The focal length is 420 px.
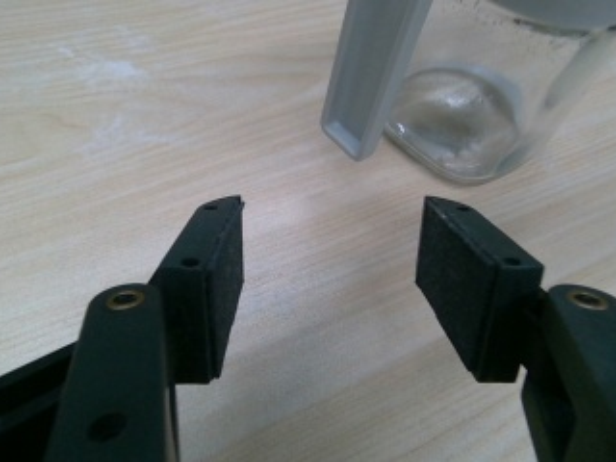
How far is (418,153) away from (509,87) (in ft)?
0.147

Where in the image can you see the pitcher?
(464, 106)

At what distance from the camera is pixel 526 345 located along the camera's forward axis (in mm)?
79

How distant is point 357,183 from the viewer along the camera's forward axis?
0.166m

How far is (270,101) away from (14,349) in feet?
0.441

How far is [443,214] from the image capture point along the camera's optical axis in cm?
9.9

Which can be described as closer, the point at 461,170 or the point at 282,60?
the point at 461,170

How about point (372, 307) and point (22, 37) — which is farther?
point (22, 37)

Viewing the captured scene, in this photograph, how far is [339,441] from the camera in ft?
0.373

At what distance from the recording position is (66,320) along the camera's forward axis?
0.125 m

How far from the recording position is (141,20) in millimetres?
215

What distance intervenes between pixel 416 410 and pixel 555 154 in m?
0.136

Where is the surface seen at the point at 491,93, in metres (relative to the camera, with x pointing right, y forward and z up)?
(0.060, 0.137, 0.045)

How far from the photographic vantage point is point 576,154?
0.189 m

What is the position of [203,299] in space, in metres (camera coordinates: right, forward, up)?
(-0.019, 0.077, -0.013)

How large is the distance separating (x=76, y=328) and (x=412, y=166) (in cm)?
13.6

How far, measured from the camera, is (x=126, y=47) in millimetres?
201

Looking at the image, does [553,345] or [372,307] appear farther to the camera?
[372,307]
